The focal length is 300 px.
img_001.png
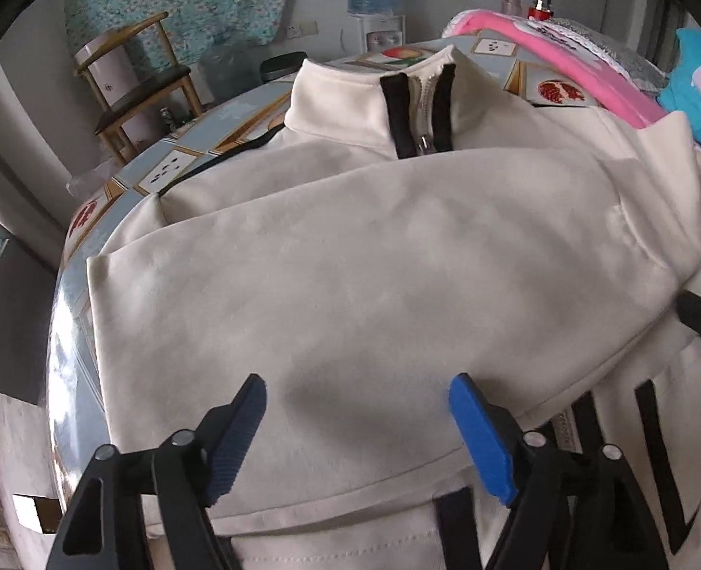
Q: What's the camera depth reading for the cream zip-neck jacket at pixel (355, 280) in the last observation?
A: Approximately 13.3 centimeters.
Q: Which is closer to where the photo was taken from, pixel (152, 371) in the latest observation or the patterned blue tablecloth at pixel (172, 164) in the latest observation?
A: Pixel (152, 371) in the latest observation is in front.
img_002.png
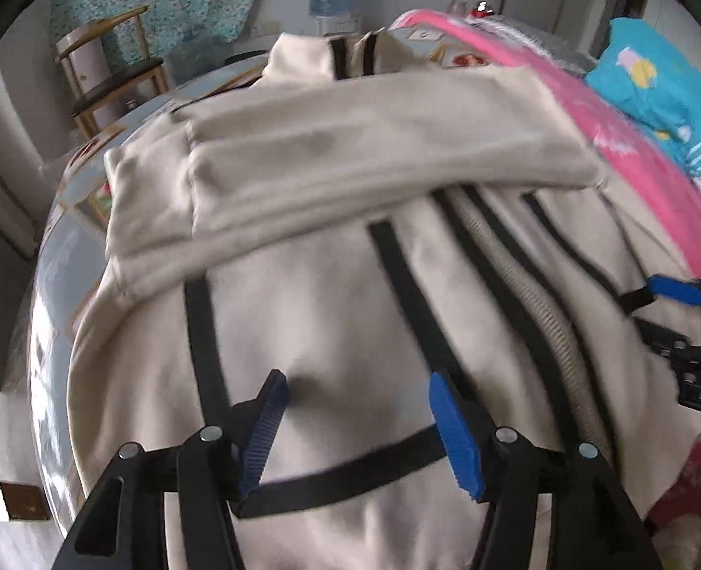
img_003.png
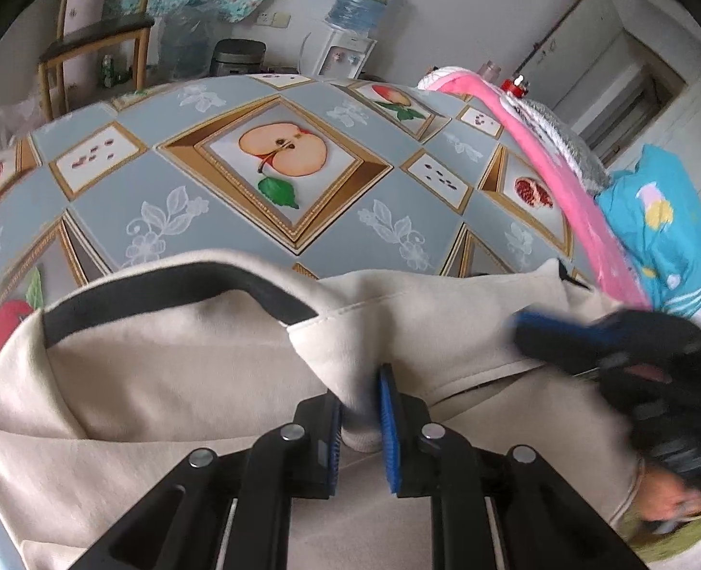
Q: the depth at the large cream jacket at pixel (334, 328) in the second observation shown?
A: The large cream jacket at pixel (334, 328) in the second observation shown sits about 12.7 centimeters away.
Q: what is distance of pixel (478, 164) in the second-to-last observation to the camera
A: Around 17.5 centimeters.
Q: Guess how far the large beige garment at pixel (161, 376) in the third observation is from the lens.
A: Maybe 9.3 centimeters.
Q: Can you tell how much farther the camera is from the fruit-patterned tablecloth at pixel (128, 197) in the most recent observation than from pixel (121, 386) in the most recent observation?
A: by 4.8 centimeters
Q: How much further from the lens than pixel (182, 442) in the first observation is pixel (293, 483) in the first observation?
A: Depth difference is 2.8 centimeters.
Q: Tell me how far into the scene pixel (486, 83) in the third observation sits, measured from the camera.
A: 45.8 centimeters.
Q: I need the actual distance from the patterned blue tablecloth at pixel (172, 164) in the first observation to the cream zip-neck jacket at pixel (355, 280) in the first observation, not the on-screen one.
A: Best guess: 24.5 centimeters.
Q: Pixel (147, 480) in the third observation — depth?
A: 6.4 centimeters, roughly.
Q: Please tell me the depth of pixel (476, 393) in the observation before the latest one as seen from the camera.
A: It's about 10.7 centimeters away.
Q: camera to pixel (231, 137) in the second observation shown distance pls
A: Its depth is about 18.4 centimeters.
